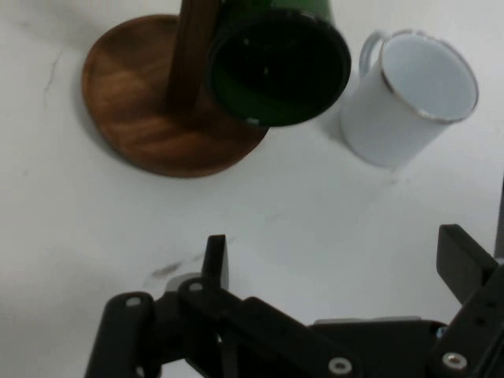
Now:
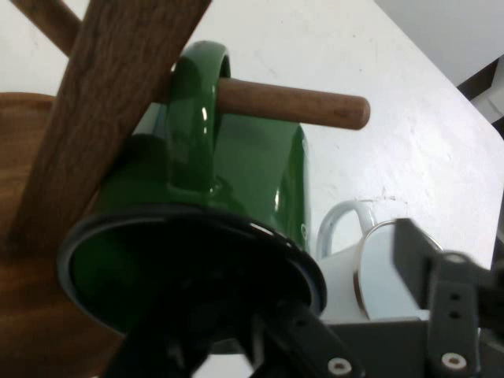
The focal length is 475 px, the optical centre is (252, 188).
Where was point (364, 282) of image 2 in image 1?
[389, 73]
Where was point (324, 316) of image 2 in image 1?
[369, 107]
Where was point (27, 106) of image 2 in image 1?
[149, 24]
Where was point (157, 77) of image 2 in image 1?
out of view
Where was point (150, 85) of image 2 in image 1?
out of view
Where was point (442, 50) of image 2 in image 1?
out of view
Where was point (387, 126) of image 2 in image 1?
out of view
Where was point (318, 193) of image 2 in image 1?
[355, 44]
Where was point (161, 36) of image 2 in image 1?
out of view
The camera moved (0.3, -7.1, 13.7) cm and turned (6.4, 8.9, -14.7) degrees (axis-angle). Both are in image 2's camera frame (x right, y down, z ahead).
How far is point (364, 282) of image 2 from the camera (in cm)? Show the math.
Same point in image 1: (389, 73)
Lens distortion: small
With the camera's turn undone = (389, 73) rotated by (-6.4, -8.9, 14.7) degrees = (328, 158)
Parallax in y = 158 - 282 = -124 px
Pixels from centre = 158 - 188 = -30 px
Depth = (focal length * move down - pixels from centre * move ahead) / parallax = (475 * (-7.1) - (-30) * 13.7) / (-124) = (-3372.5 - (-411)) / (-124) = -2961.5 / (-124) = 23.9 cm
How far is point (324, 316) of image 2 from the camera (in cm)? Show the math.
Same point in image 1: (369, 107)
Lens distortion: small
With the camera's turn undone = (369, 107) rotated by (-6.4, -8.9, 14.7) degrees = (302, 184)
Parallax in y = 184 - 316 = -132 px
Pixels from centre = 184 - 188 = -4 px
Depth = (focal length * move down - pixels from centre * move ahead) / parallax = (475 * (-7.1) - (-4) * 13.7) / (-132) = (-3372.5 - (-54.8)) / (-132) = -3317.7 / (-132) = 25.1 cm
